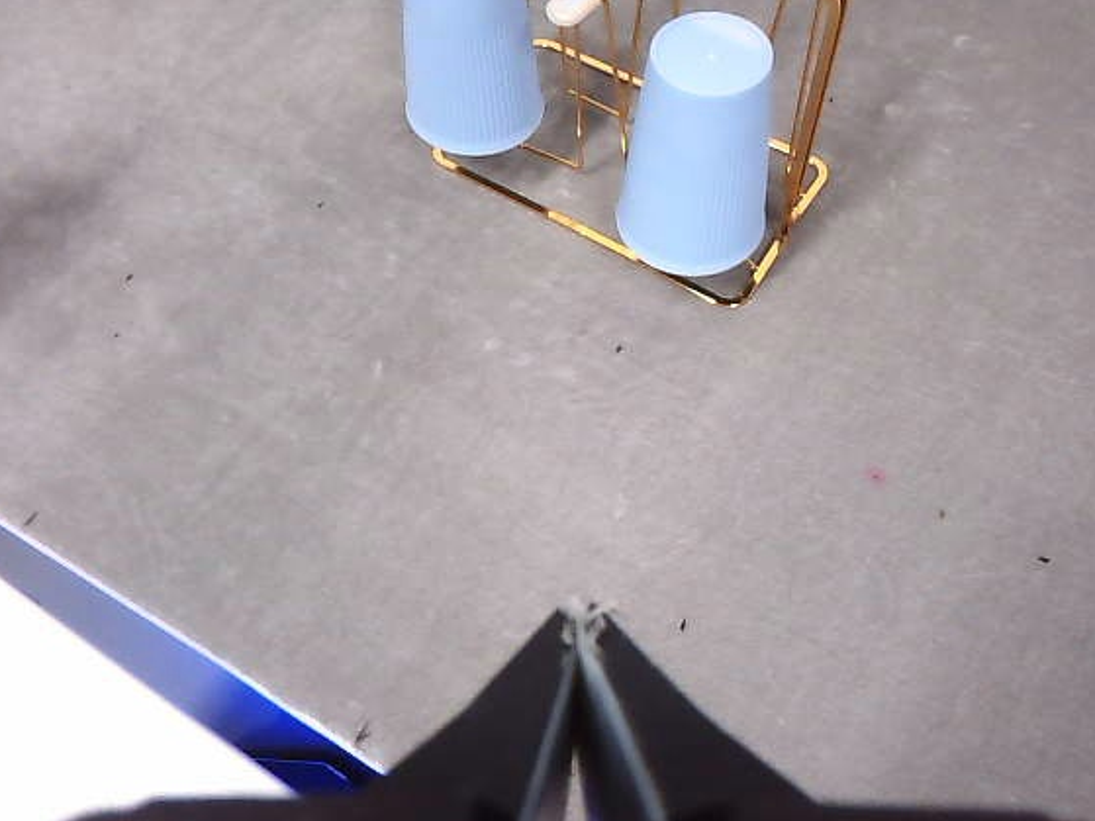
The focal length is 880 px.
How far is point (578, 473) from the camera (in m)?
0.472
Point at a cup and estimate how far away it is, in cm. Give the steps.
Pixel: (692, 216)
Opposite edges: (631, 139), (766, 147)
Apparent span = √((766 - 631)² + (147 - 139)²) = 135 px
Real span ≈ 6.5 cm
Depth = focal length · real span / apparent span = 880 · 6.5 / 135 = 42.4 cm
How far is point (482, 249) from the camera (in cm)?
53.4
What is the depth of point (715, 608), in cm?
44.0
